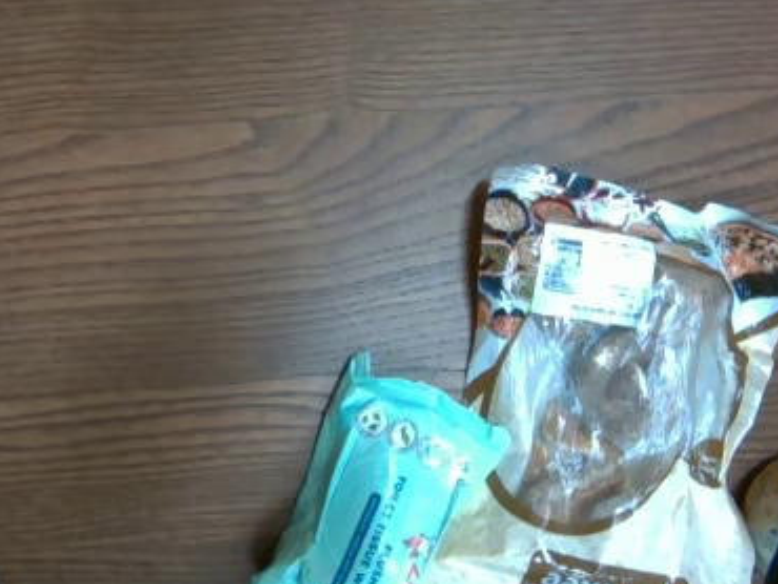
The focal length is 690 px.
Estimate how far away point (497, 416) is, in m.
0.31
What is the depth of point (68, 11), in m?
0.32
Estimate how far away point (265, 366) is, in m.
0.32
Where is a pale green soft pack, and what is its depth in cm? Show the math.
Location: (406, 452)
Edge pixels: (303, 486), (436, 546)
Size in the image = sqrt((436 - 303)^2 + (546 - 486)^2) = 146 px
Real size ≈ 6.4 cm
Distance from the camera = focal length * real size / size in the image = 690 * 6.4 / 146 = 30.2 cm
